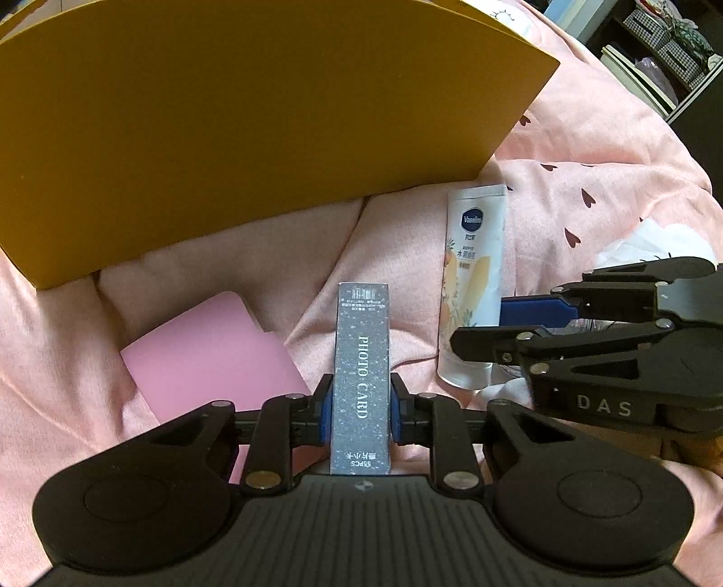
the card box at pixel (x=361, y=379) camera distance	0.132 metres
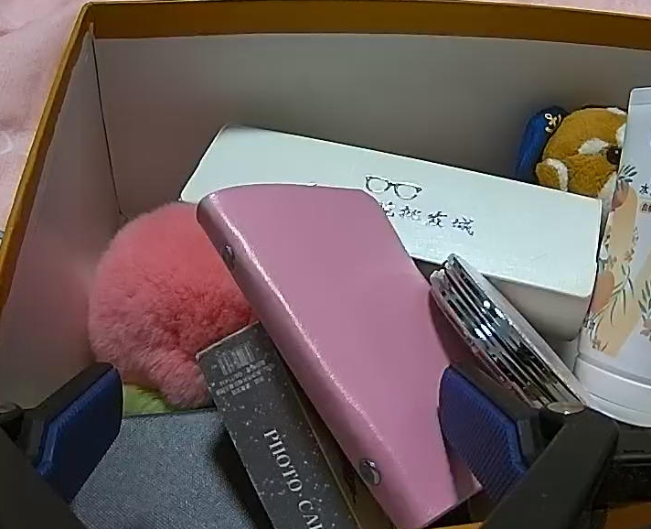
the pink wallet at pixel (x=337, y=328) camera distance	0.175 metres
